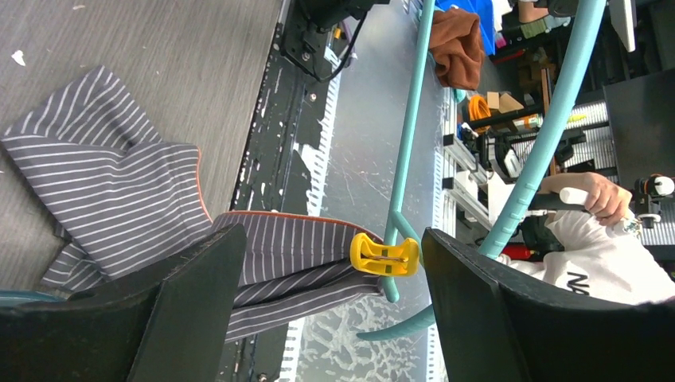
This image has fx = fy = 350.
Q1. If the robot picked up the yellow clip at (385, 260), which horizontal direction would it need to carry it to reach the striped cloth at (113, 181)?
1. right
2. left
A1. 2

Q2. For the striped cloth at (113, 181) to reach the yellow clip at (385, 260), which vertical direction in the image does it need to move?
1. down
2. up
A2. 1

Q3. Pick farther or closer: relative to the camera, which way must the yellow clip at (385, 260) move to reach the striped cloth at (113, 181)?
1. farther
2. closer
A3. 1

